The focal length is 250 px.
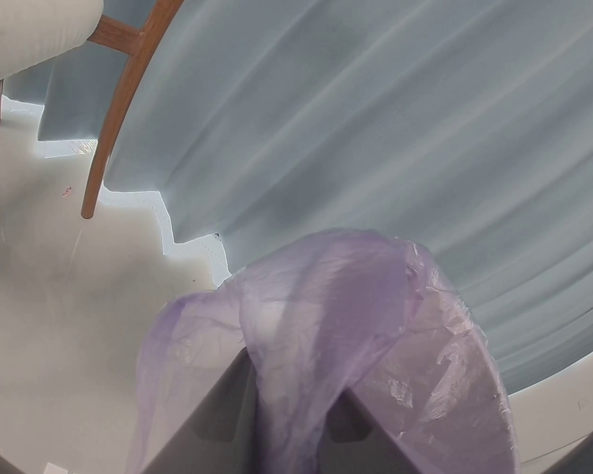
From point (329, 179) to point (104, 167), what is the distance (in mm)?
395

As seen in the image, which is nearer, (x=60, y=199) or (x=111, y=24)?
(x=111, y=24)

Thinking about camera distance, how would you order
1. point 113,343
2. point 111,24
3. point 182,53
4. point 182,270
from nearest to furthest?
point 111,24
point 182,53
point 113,343
point 182,270

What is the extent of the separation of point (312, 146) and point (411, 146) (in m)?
0.175

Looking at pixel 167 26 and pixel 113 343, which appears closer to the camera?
pixel 167 26

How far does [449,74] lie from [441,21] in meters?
0.087

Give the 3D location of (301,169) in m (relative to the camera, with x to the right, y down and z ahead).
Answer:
(0.011, -0.135, 0.477)

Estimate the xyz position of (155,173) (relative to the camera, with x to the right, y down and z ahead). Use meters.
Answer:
(-0.317, -0.141, 0.489)

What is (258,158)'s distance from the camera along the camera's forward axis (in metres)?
0.378

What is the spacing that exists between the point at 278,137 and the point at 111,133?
0.251 meters

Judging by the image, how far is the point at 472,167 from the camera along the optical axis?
0.431 metres

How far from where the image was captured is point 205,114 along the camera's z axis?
0.414 metres

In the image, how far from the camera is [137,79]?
22.1 cm

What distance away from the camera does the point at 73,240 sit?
0.366m

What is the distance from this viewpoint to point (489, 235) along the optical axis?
540mm

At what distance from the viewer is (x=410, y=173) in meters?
0.446

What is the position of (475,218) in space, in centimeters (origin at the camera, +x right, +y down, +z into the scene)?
(36.2, -3.3, 43.5)

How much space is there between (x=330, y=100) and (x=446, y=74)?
20.7cm

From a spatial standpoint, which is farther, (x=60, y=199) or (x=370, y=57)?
(x=60, y=199)

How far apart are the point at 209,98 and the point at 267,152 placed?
0.158 metres

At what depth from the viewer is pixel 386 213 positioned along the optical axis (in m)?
0.537

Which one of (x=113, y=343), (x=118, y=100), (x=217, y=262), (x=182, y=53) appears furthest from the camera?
(x=217, y=262)

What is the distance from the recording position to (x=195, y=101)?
14.64 inches
